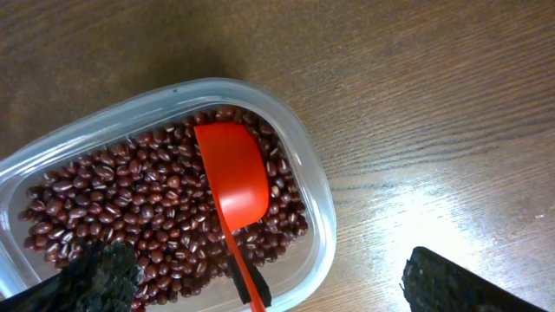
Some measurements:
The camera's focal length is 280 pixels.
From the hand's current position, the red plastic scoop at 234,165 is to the left.
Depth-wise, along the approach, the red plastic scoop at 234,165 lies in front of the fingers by 2.1 inches.
